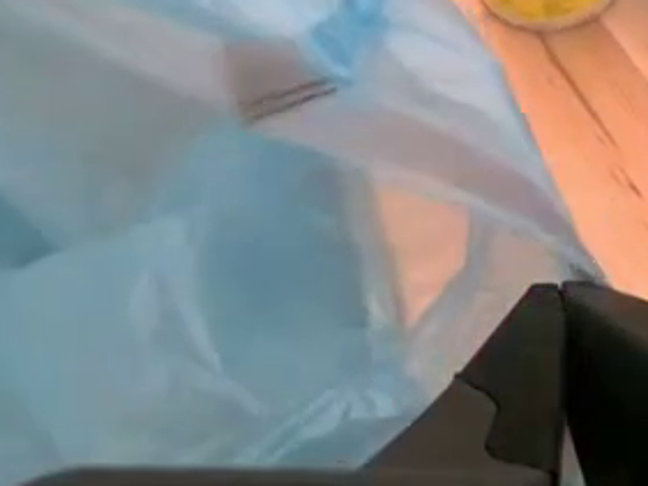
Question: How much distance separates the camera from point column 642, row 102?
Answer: About 46.2 cm

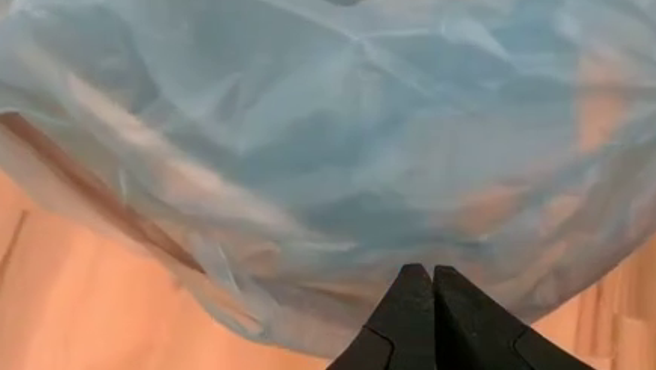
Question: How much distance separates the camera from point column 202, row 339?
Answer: About 38.4 cm

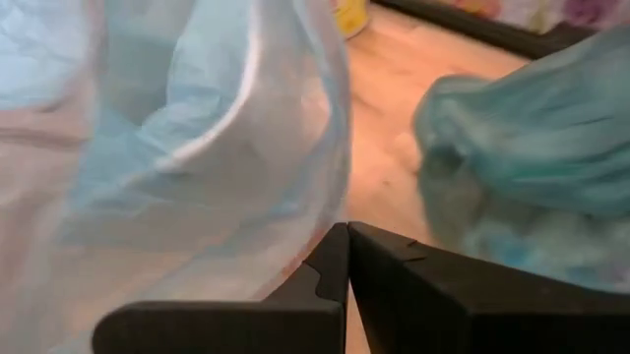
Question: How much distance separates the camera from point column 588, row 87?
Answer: About 19.0 cm

